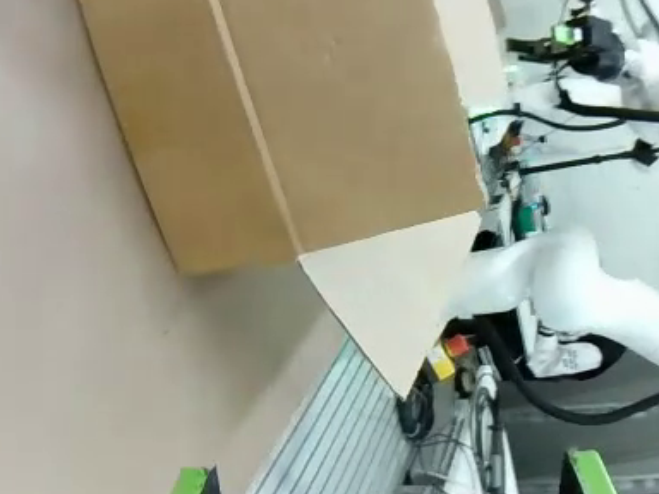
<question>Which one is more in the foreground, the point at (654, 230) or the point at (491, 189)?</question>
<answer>The nearer one is the point at (491, 189).</answer>
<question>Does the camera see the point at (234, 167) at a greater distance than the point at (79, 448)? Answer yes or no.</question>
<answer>Yes.</answer>
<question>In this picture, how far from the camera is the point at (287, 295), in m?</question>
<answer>Its depth is about 0.583 m.</answer>
